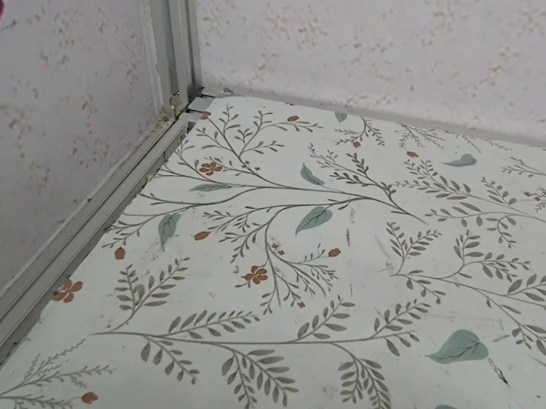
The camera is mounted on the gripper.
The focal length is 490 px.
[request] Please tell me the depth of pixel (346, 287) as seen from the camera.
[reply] About 28.0 centimeters.
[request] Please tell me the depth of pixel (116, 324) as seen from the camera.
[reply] About 26.2 centimeters.
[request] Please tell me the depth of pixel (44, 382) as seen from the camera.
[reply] About 23.6 centimeters.
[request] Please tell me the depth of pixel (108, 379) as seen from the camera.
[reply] About 23.7 centimeters.
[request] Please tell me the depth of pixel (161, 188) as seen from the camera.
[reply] About 34.9 centimeters.
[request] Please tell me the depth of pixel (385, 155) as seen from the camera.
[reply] About 38.1 centimeters.
